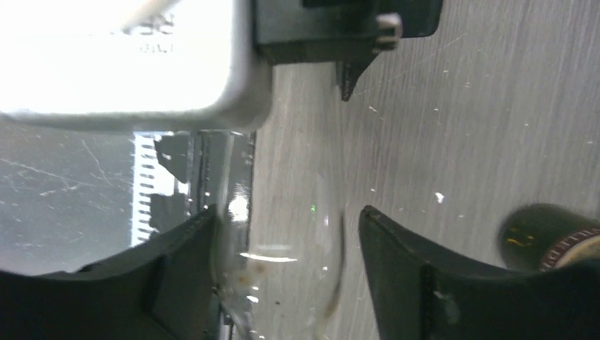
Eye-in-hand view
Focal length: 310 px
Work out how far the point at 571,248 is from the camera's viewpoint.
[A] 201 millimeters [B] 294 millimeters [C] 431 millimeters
[A] 201 millimeters
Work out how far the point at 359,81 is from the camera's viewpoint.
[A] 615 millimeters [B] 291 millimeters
[B] 291 millimeters
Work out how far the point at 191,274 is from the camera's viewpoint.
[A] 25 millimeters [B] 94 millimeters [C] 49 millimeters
[B] 94 millimeters
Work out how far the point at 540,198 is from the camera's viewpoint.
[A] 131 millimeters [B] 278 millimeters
[B] 278 millimeters
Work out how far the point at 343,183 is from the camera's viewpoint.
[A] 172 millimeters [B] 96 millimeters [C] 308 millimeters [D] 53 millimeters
[C] 308 millimeters
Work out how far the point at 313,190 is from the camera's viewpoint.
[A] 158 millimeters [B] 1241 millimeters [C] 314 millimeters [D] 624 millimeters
[C] 314 millimeters
